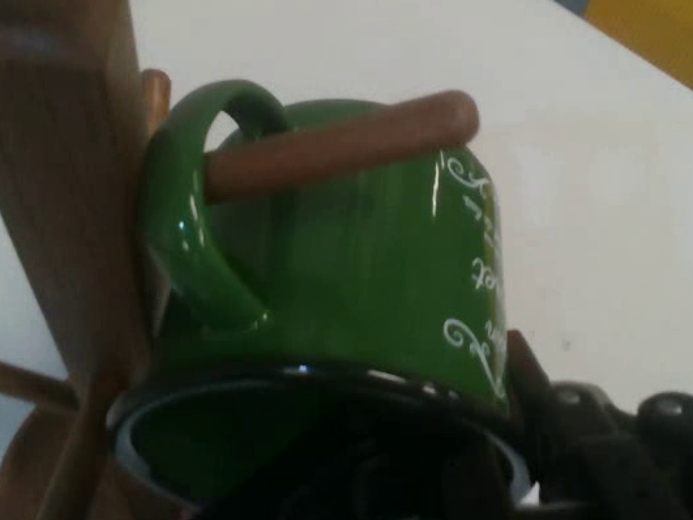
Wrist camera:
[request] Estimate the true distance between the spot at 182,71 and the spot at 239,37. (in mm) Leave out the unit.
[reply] 47
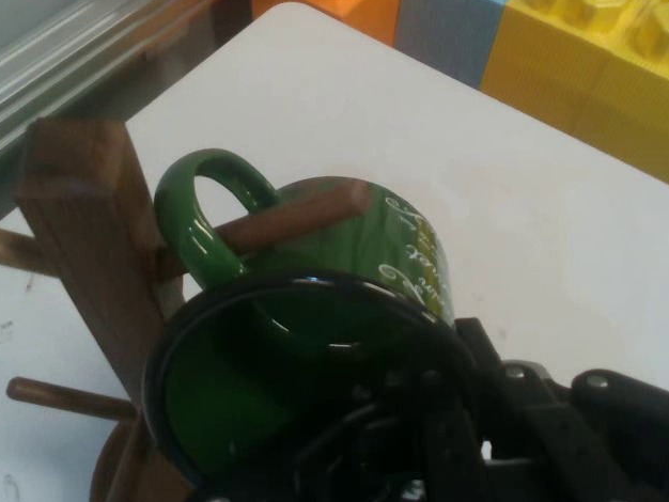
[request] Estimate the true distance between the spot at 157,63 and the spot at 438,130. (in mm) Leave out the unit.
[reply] 449
